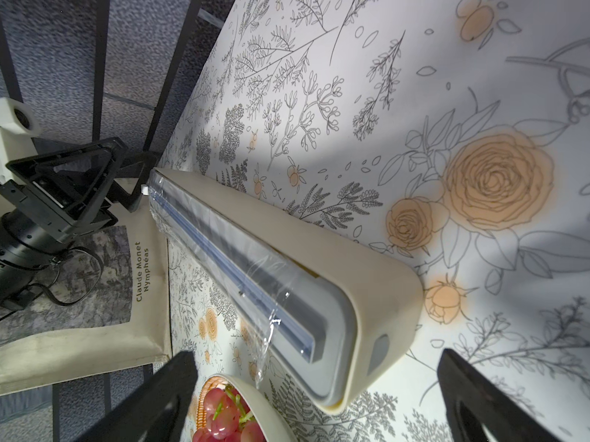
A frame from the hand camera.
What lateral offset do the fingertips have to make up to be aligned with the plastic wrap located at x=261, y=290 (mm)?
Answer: 27mm to the left.
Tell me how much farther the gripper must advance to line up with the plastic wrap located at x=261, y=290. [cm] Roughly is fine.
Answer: 4cm.
